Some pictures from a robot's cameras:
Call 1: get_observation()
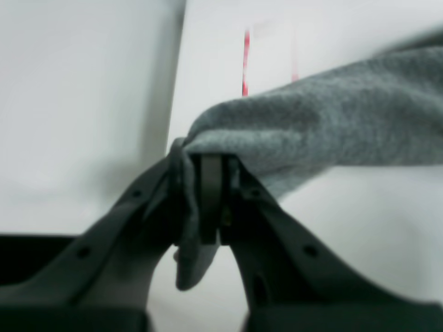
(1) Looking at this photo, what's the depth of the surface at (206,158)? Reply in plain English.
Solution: Estimated at 9.7 cm.
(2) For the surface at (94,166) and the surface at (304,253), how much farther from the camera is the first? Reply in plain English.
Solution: 45.2 cm behind.
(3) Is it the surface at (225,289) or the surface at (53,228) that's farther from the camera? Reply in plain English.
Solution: The surface at (53,228) is the farther one.
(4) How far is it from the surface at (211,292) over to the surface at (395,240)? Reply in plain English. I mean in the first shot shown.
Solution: Looks like 22.0 cm.
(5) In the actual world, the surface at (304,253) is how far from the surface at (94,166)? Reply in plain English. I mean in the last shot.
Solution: Somewhere around 54.0 cm.
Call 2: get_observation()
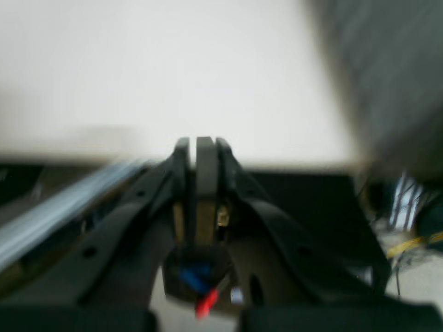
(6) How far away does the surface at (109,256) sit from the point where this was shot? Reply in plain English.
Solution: Roughly 5.8 cm from the viewpoint.
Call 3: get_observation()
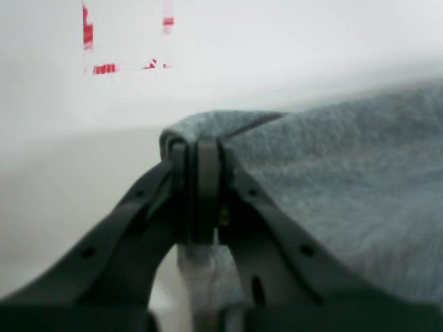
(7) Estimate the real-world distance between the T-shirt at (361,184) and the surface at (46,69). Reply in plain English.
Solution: Looks like 27.0 cm.
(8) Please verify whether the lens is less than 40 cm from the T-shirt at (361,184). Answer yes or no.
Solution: Yes.
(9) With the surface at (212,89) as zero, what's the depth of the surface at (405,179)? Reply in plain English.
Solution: Depth difference is -4.2 cm.
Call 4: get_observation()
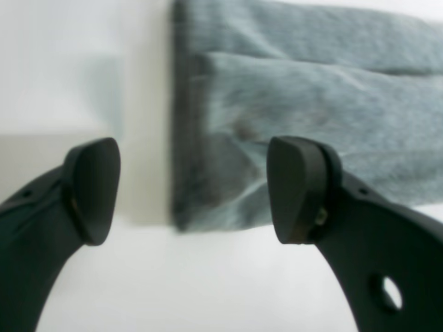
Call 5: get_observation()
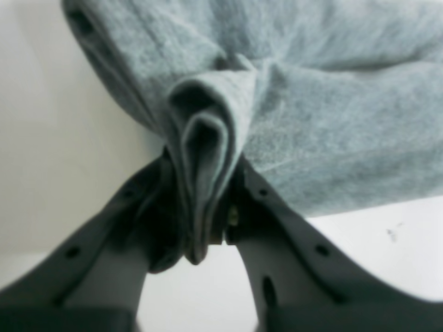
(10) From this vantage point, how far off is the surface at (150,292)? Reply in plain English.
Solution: Its depth is about 14.3 cm.
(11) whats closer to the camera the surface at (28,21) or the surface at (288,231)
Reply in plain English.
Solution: The surface at (288,231).
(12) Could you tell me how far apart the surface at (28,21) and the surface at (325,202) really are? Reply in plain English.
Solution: About 18.2 cm apart.
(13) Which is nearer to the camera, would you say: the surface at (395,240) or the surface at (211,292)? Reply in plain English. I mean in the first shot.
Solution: That's the surface at (395,240).
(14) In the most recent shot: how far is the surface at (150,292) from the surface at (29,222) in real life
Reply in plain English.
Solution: About 7.5 cm, straight-line.
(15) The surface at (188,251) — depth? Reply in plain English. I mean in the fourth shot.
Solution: Roughly 14.1 cm from the viewpoint.
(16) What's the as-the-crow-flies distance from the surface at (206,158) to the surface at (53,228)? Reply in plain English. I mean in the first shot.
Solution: 49.3 cm
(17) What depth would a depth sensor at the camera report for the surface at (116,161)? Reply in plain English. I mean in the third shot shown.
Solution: I'd say 20.5 cm.
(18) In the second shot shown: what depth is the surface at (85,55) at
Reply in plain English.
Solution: Looks like 18.0 cm.
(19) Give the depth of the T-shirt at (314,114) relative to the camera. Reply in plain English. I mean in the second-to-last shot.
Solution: It's roughly 13.7 cm from the lens.
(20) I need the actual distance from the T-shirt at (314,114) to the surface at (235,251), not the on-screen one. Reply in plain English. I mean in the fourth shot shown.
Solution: Best guess: 8.8 cm.
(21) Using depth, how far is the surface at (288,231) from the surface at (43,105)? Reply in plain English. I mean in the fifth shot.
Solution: Close to 11.9 cm.
